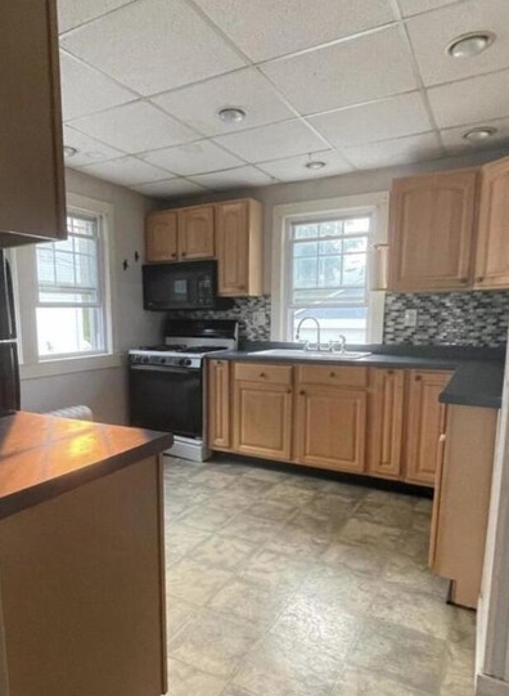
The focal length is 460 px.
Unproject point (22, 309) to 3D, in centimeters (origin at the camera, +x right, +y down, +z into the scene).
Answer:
(-166, -26, 319)

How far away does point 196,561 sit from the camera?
2.27 m

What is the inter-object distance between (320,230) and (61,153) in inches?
131

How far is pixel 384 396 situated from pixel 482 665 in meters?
1.89

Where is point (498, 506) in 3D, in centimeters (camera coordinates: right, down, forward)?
(76, 50, 148)

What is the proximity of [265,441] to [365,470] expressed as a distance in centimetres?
79

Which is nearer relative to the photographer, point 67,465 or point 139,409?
point 67,465

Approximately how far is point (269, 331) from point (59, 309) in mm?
1790

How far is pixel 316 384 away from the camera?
344 cm

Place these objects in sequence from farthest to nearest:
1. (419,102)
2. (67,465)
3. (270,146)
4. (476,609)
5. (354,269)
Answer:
(354,269)
(270,146)
(419,102)
(476,609)
(67,465)

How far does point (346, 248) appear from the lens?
13.1 feet

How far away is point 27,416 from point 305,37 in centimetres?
183

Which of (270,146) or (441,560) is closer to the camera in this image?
(441,560)

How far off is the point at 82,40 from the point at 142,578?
6.78ft

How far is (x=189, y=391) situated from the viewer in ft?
12.6

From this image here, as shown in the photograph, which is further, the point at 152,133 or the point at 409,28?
the point at 152,133

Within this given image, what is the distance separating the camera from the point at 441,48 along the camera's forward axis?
214 cm

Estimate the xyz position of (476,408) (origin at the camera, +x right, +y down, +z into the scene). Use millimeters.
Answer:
(883, 257, 1942)

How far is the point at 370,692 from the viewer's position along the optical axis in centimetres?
148

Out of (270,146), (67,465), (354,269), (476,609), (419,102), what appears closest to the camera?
(67,465)

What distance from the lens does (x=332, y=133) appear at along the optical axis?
303 centimetres

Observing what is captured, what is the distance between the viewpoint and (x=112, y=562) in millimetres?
1061

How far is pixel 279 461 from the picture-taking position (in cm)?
368
